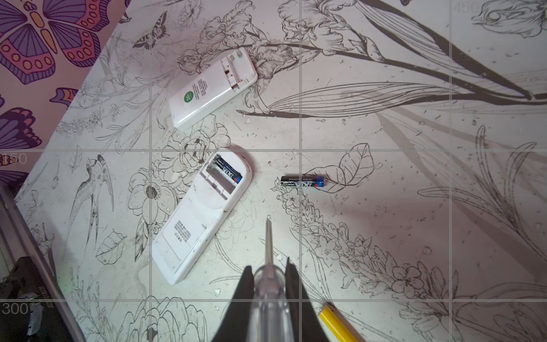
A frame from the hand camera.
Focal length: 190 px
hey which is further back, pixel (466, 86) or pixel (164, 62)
pixel (164, 62)

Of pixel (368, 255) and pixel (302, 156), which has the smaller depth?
pixel (368, 255)

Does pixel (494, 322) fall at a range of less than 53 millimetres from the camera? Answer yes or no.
no

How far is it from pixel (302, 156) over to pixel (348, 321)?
about 140 millimetres

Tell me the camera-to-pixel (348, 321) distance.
about 157 millimetres

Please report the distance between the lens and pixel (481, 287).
about 136 millimetres

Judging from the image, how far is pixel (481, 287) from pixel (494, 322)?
about 20 millimetres

